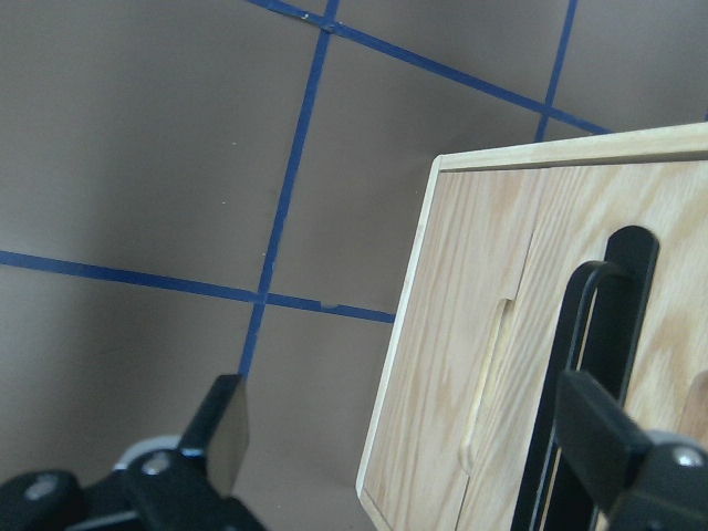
(1) Pixel (240, 263) vs pixel (630, 389): is the first one nearer the camera?
Solution: no
(2) In terms of distance from the camera, does pixel (94, 510) exceed pixel (16, 123)?
Solution: no
(3) Find out if pixel (341, 443) is farther than 8 inches from the camera
Solution: yes
(4) distance camera pixel (125, 131)
Solution: 15.3 inches
(5) How long would a straight line from pixel (125, 131) to pixel (94, 510) be?
Solution: 13.9 inches
(6) is pixel (447, 397) further away than 20 inches from cam
Solution: no
(7) Estimate the true distance between pixel (240, 263) and pixel (341, 443).
Solution: 7.8 inches
